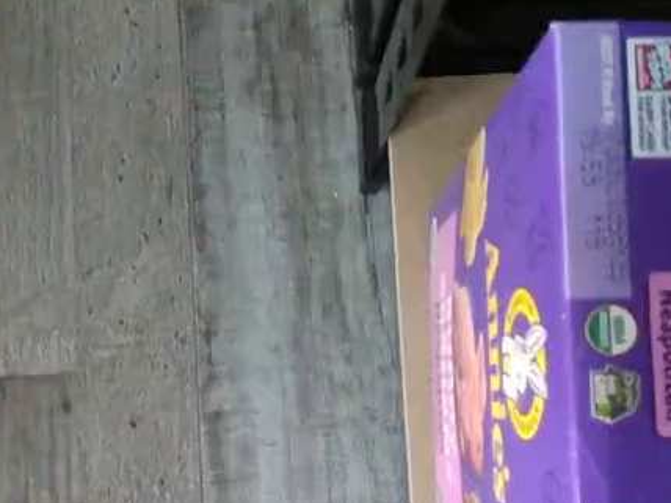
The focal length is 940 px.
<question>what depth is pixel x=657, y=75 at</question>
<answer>About 19.4 centimeters from the camera.</answer>
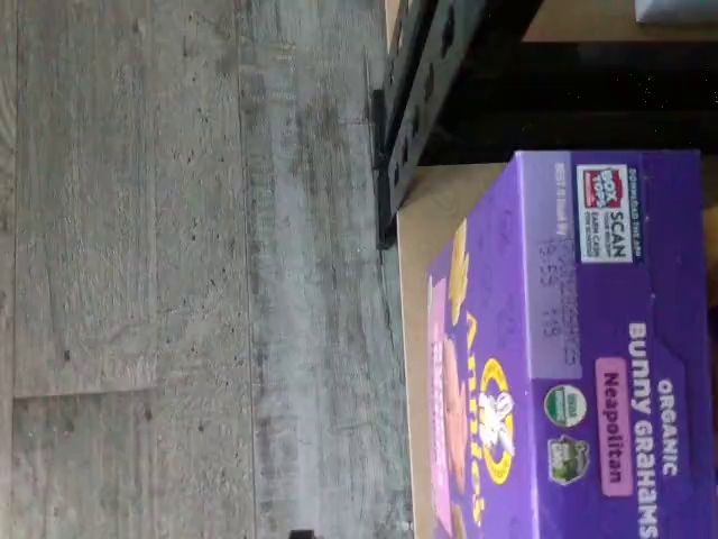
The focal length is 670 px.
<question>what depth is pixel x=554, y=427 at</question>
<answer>About 16.0 centimeters from the camera.</answer>
